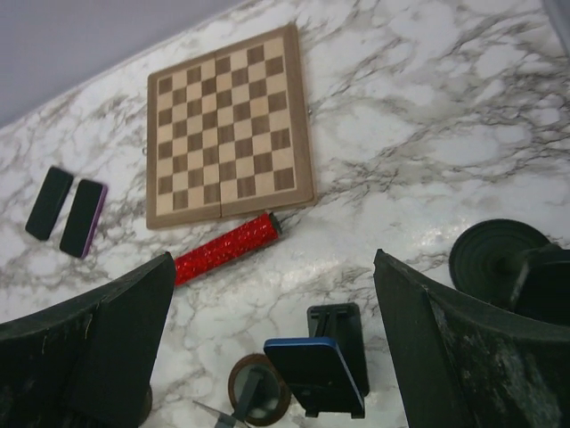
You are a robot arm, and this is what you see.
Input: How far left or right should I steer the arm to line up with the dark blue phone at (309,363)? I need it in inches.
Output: Roughly 1.1 inches right.
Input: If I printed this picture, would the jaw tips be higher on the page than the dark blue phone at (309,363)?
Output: Yes.
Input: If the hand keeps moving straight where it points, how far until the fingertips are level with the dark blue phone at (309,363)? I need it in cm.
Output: The dark blue phone at (309,363): 2.5 centimetres.
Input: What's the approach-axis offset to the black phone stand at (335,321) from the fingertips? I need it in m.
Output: 0.094 metres from the fingertips.
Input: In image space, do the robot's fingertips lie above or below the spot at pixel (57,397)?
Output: In the image, the robot's fingertips are above the spot at pixel (57,397).
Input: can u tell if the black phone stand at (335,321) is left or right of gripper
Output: The answer is right.
